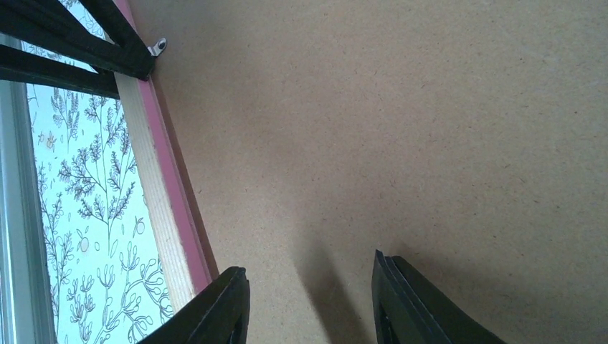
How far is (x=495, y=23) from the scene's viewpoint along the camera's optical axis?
9.2cm

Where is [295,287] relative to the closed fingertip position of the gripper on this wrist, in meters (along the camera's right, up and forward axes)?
(-0.006, -0.008, 0.018)

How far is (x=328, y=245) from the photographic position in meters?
0.11

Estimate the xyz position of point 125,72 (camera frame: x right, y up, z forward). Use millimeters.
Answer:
(-89, 50, 151)

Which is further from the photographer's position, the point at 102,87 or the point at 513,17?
the point at 102,87

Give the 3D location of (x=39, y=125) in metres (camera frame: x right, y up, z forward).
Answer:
(-0.212, 0.039, 0.243)

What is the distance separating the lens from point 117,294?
17.2 centimetres

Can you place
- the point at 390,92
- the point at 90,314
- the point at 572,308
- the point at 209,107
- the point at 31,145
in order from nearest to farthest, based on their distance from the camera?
the point at 572,308
the point at 390,92
the point at 209,107
the point at 90,314
the point at 31,145

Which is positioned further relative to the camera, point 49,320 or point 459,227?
point 49,320

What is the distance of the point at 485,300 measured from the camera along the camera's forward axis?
0.284ft

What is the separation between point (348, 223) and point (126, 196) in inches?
5.51

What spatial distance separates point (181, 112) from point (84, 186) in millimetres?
106

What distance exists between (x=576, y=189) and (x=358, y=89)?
6.9 centimetres

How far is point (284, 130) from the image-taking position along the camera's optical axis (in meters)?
0.12

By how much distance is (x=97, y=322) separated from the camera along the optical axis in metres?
0.18

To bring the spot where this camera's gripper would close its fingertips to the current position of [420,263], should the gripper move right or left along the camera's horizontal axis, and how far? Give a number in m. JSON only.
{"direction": "right", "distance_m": 0.034}

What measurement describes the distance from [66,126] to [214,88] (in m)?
0.15

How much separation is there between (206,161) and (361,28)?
86mm

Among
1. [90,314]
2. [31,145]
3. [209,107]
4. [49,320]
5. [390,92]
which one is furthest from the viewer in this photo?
[31,145]

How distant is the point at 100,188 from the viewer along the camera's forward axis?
19.2 centimetres

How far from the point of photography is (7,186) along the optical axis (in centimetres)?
24.8

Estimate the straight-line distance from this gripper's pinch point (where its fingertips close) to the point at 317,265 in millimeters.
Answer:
15

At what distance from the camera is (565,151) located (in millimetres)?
82

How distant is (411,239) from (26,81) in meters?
0.18

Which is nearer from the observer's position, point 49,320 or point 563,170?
point 563,170

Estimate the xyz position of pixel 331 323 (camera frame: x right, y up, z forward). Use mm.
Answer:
(9, -51, 106)

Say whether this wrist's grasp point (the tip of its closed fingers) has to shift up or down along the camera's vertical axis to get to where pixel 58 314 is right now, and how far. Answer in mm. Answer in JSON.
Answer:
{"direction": "down", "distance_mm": 56}
